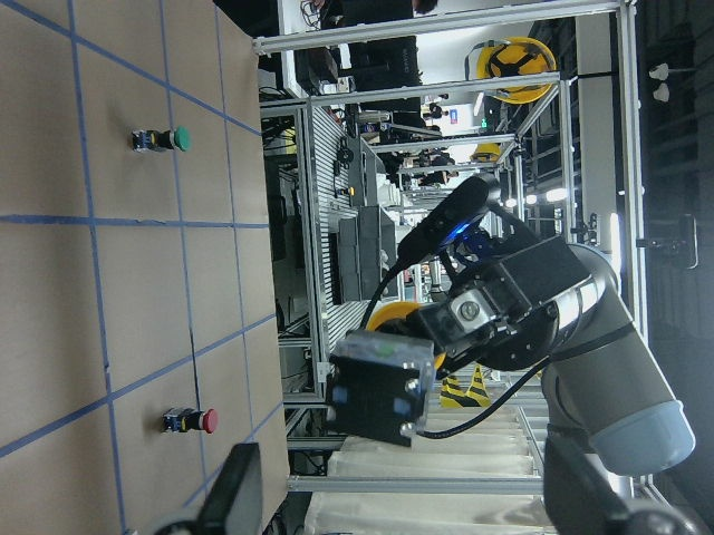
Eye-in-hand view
Operator: For this image, determine the depth of the point at (108, 461). [mm] Format: JSON
Robot: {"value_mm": 677}
Operator: Which of these two is further from the camera: the point at (141, 95), the point at (239, 438)? Format: JSON
Robot: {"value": "point at (239, 438)"}
Operator: Estimate depth: the point at (463, 210). [mm] Format: JSON
Robot: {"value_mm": 365}
Operator: What's the depth of the point at (453, 329) in this frame in mm? Format: JSON
Robot: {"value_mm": 332}
Operator: The point at (633, 114) is how far from the camera in mm? Format: JSON
Robot: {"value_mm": 1434}
